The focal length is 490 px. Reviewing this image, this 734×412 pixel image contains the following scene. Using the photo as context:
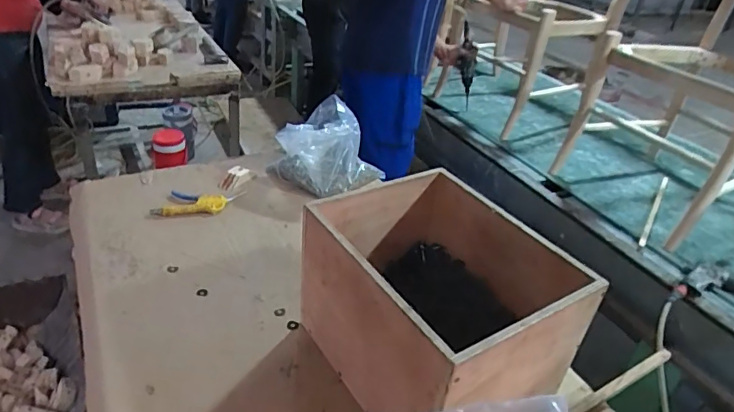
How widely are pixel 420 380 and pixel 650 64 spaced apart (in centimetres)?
120.1

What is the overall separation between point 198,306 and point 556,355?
57.7cm

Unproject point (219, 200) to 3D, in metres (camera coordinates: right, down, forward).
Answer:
(-0.327, -0.013, 1.097)

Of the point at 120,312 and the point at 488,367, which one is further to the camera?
the point at 120,312

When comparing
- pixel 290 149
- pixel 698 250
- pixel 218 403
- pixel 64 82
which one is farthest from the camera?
pixel 64 82

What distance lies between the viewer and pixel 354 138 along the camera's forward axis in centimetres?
119.8

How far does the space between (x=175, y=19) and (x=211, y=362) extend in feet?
7.353

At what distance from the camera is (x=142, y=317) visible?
828mm

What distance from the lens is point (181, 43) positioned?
2216 millimetres

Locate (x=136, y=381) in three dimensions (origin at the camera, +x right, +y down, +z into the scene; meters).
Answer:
(-0.331, 0.252, 0.710)

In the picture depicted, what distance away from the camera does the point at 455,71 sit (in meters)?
2.199

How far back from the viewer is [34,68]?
7.658 feet

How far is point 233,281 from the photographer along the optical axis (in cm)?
90.2

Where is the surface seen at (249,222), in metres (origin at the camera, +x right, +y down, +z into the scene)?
(-0.255, 0.036, 1.071)

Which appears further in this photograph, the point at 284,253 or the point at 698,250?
the point at 698,250

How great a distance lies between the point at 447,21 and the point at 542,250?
171.7 cm

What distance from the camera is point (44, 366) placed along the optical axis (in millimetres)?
1546

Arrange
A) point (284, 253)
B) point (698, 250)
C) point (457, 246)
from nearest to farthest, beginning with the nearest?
point (457, 246), point (284, 253), point (698, 250)

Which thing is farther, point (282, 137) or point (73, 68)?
point (73, 68)

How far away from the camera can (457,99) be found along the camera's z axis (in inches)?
82.11

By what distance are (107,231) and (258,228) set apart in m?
0.299

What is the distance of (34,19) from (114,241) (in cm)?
176.8

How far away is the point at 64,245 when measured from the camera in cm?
229.1
